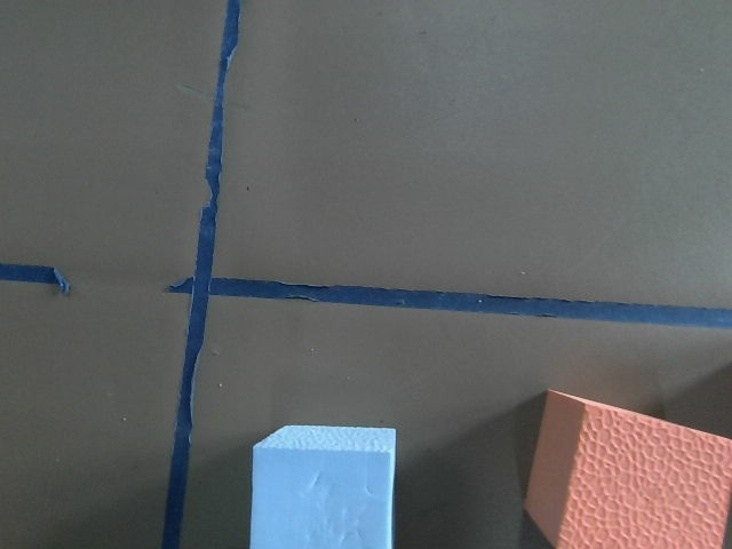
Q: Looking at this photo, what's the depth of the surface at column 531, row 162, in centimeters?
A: about 29.0 centimeters
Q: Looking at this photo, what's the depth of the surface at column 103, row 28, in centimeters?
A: about 32.4 centimeters
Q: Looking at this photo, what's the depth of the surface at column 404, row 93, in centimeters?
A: about 30.2 centimeters
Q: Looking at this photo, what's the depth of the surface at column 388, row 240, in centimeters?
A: about 29.2 centimeters
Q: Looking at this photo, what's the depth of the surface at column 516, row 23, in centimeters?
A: about 30.1 centimeters
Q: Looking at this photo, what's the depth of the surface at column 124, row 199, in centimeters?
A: about 30.8 centimeters
